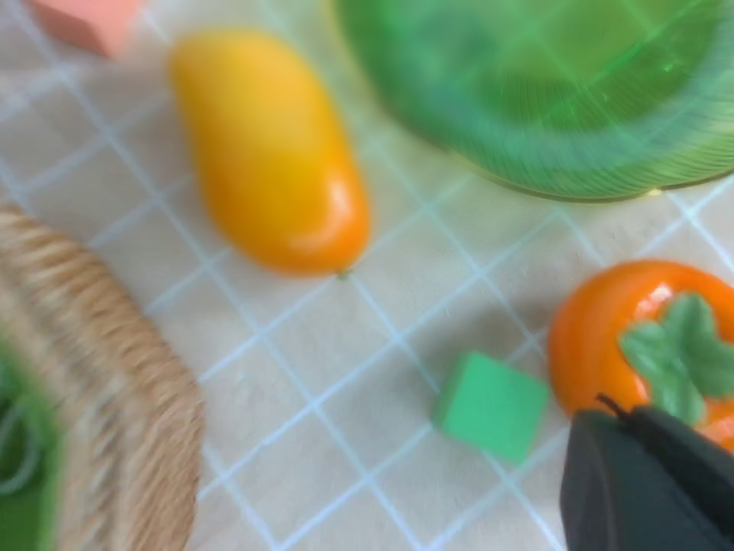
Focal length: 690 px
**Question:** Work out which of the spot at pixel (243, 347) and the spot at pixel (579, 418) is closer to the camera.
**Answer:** the spot at pixel (579, 418)

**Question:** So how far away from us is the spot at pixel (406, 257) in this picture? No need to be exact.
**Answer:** 329 mm

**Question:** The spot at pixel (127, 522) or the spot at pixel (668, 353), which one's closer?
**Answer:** the spot at pixel (127, 522)

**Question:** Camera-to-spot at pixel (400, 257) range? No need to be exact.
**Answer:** 329 mm

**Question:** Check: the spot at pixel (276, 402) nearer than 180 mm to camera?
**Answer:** no

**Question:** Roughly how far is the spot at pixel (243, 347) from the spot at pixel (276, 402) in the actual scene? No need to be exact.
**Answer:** 29 mm

